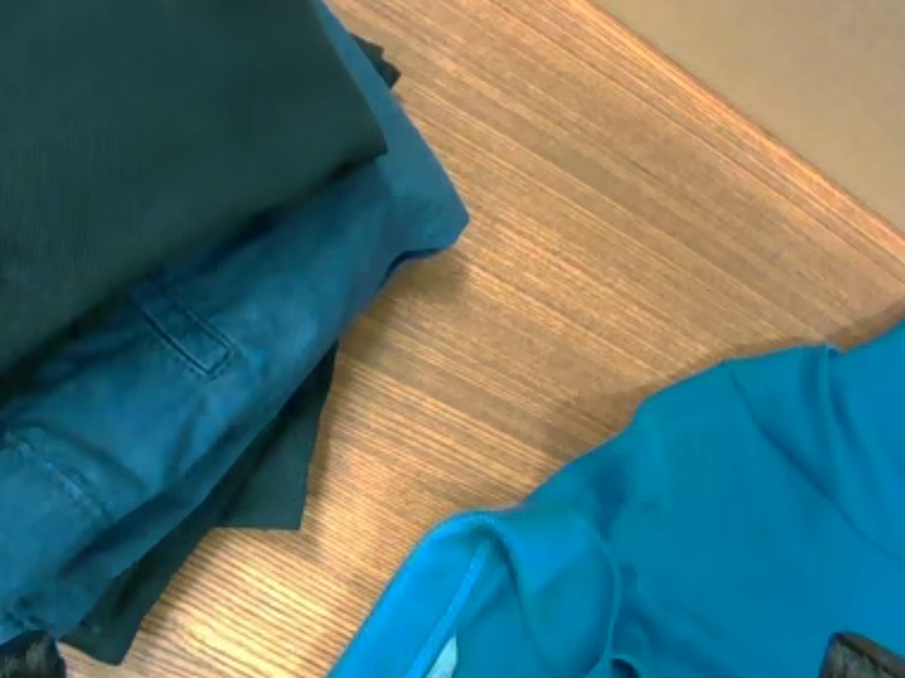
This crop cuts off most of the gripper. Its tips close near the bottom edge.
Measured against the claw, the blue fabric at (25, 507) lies left.
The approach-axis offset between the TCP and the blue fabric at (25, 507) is 99 millimetres.
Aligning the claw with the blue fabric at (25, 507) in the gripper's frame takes 112 millimetres left and 44 millimetres down.
